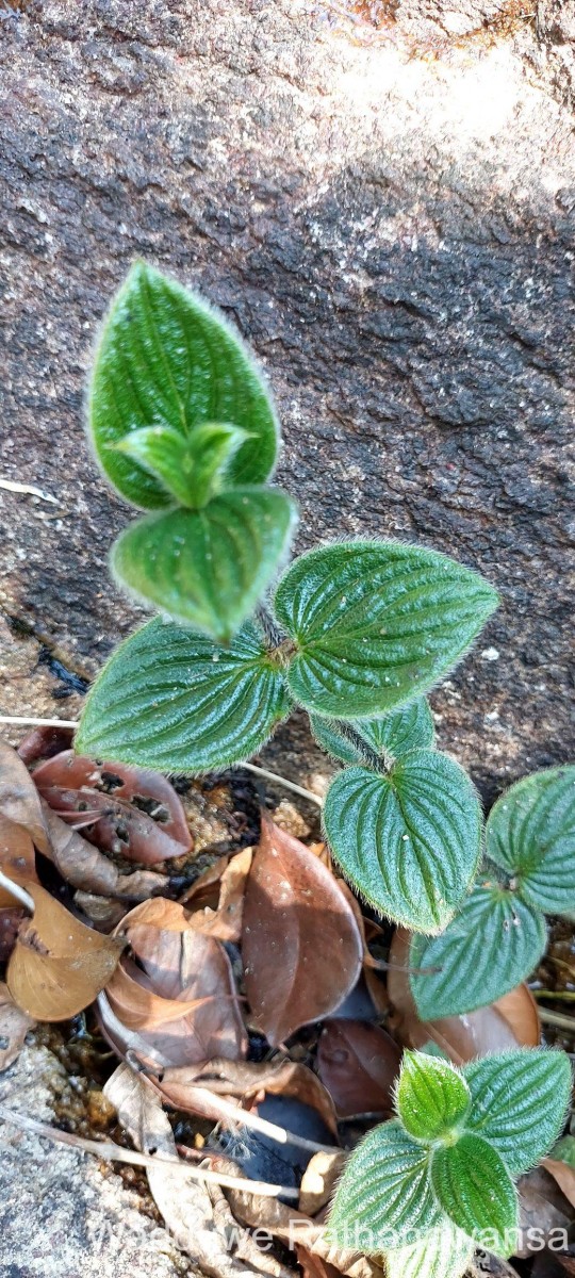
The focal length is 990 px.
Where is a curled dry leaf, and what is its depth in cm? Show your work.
Location: (295, 937)
Opposite edges: (285, 832), (302, 1023)
Span in pixels = √((302 - 285)² + (1023 - 832)²) = 192 px
Real span ≈ 4.2 cm
Distance = focal length × real span / span in pixels = 990 × 4.2 / 192 = 21.7 cm
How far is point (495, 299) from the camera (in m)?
0.174
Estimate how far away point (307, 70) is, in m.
0.164
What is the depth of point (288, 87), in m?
0.165
